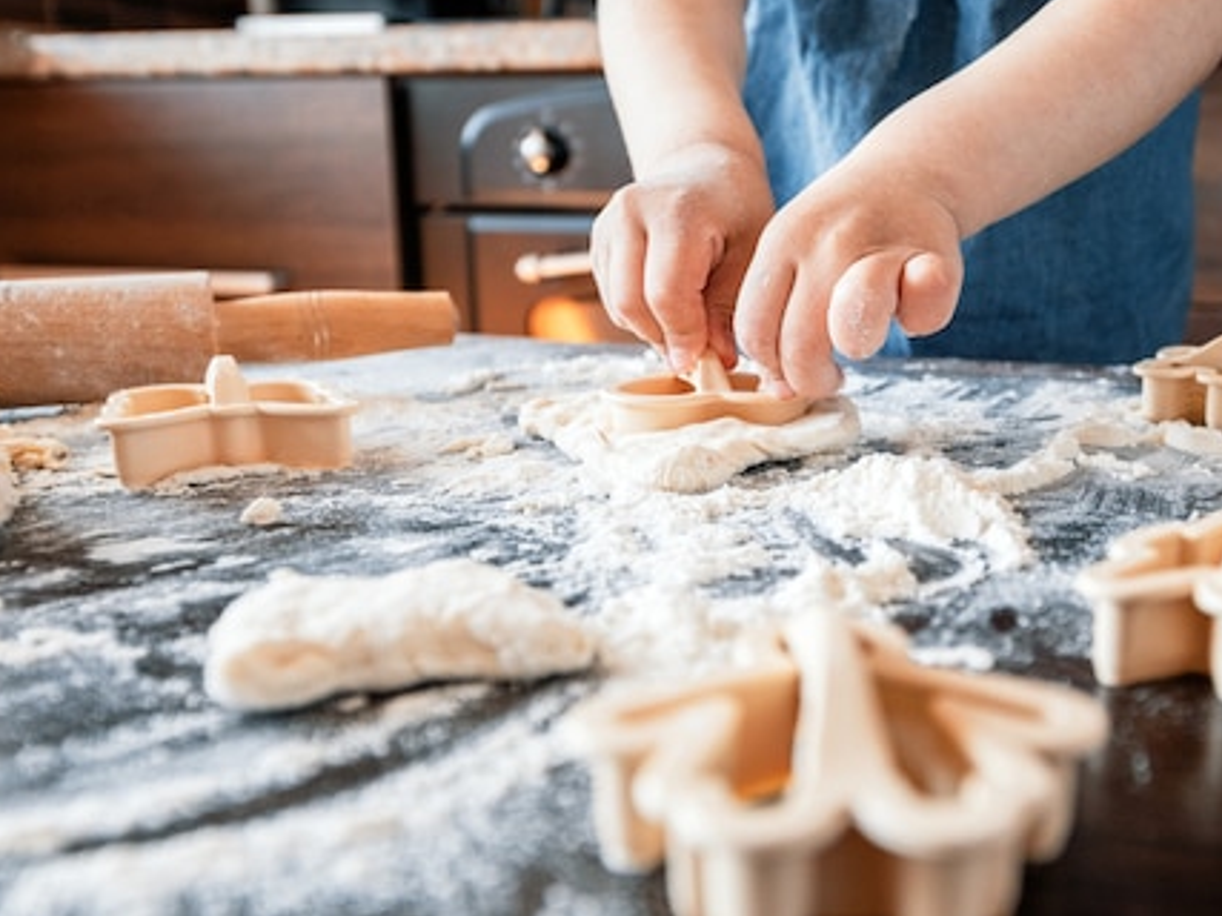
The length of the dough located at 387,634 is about 76mm.
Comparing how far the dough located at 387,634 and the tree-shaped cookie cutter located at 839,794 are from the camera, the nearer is the tree-shaped cookie cutter.
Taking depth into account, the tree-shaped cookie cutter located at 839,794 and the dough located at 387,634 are 116mm apart.
